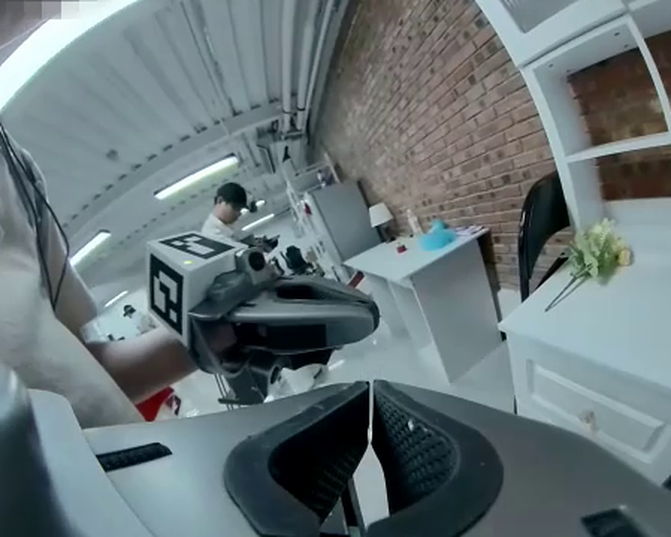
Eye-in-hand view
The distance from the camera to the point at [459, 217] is 46 in.
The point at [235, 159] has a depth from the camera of 111 in.
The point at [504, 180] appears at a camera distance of 31 in.
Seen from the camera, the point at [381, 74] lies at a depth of 47 in.
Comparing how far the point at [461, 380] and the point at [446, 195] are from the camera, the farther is the point at [446, 195].
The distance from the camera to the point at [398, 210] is 72 in.
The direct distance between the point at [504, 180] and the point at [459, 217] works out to 16 in.
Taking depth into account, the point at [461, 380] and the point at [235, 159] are 134 in apart.
